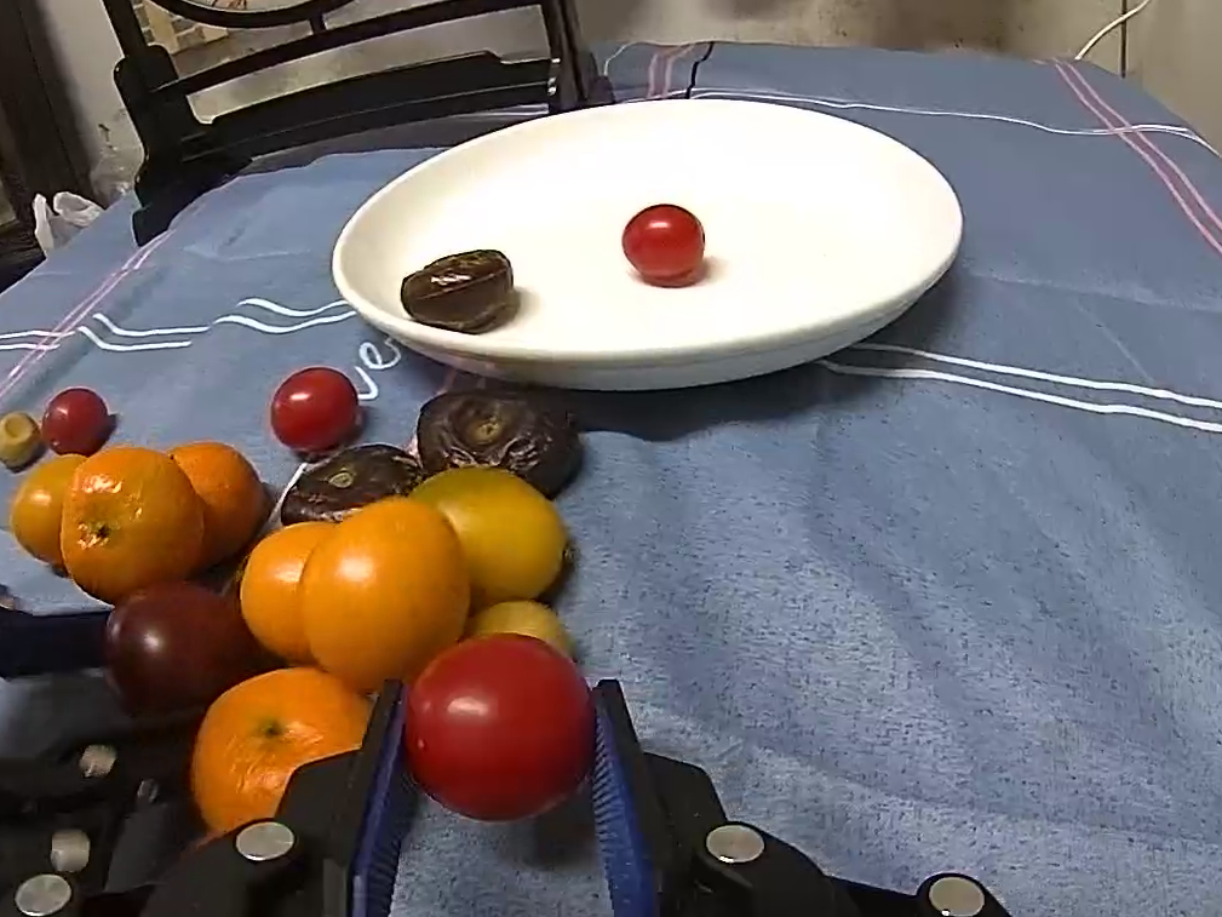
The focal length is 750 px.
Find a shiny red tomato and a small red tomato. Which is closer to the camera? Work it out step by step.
Shiny red tomato: at (313, 413), depth ≈ 23.8 cm
Small red tomato: at (500, 714), depth ≈ 10.3 cm
Comparison: 10.3 < 23.8
Closer: small red tomato
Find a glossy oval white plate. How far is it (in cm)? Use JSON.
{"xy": [831, 227], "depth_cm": 27.8}
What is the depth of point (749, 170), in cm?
32.6
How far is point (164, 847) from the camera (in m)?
0.151
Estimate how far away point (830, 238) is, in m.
0.272
